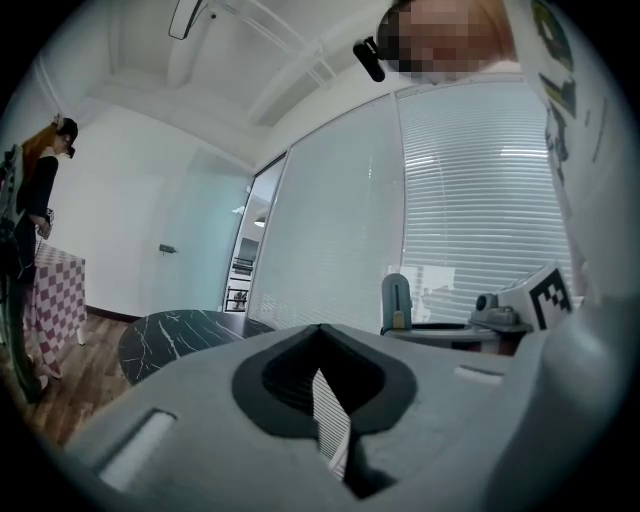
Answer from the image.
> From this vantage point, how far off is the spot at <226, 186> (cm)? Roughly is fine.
185 cm.
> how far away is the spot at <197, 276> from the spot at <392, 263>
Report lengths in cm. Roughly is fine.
217 cm.
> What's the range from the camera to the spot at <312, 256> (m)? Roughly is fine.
0.89 m.
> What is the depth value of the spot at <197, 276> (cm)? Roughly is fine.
164 cm.
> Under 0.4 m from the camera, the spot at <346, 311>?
No.
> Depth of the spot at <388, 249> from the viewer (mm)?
610 mm.
